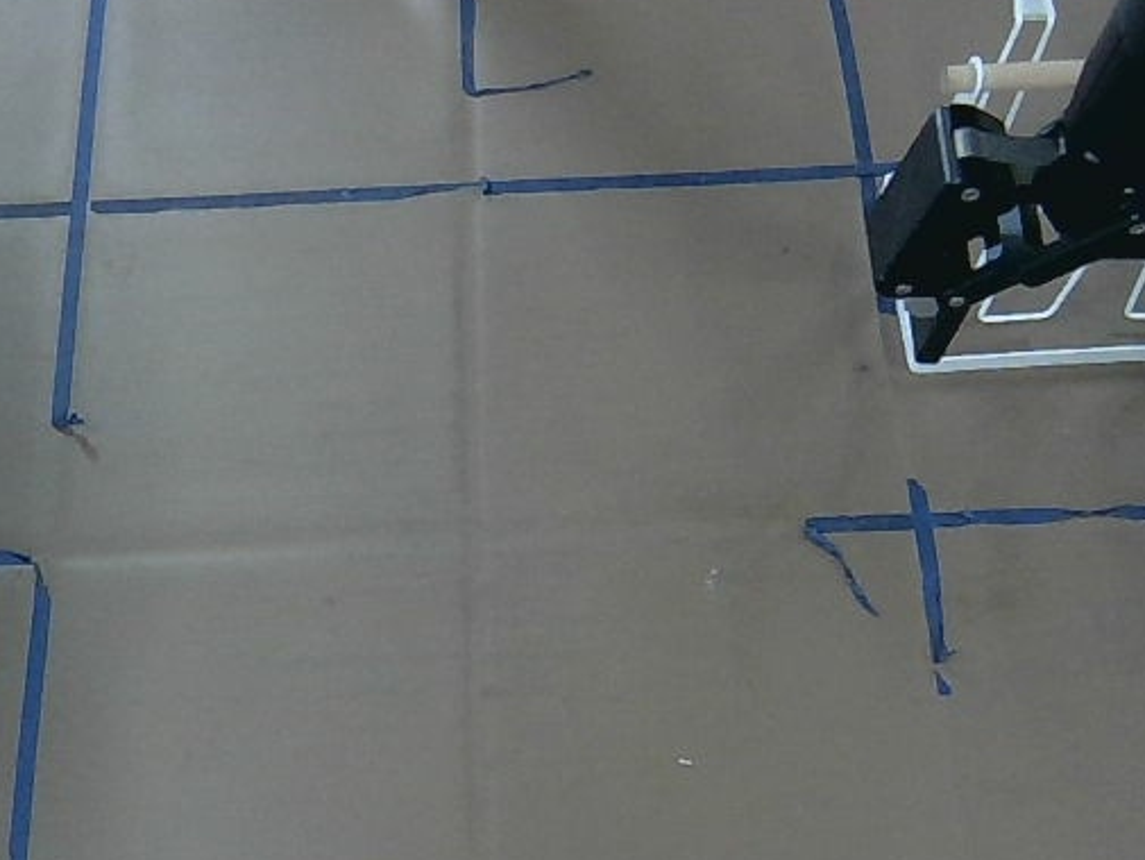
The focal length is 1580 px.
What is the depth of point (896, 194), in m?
0.455
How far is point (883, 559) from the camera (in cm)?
86.6
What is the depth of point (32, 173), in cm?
100.3
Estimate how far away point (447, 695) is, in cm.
84.7
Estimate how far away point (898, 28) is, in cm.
101.7
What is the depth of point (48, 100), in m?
1.034
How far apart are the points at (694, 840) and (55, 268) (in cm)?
51.9
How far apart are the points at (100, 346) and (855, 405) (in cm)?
44.6
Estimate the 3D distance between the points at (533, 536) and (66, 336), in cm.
31.1
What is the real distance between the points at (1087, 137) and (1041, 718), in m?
0.475
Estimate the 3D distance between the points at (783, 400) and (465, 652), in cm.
23.8
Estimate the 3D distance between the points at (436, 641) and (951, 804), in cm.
28.0
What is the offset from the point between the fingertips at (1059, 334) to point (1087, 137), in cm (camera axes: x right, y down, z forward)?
-3.6, -3.6, -11.1
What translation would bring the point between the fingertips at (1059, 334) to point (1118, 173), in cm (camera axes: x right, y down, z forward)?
-3.0, -2.5, -11.7
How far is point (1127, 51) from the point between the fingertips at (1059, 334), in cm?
15.0
